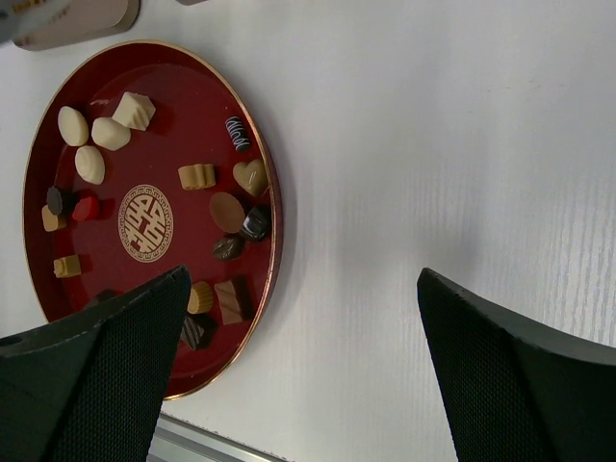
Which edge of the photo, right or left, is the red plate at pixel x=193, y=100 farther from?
right
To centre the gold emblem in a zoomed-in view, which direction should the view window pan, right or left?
left
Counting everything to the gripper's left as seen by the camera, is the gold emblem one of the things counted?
yes
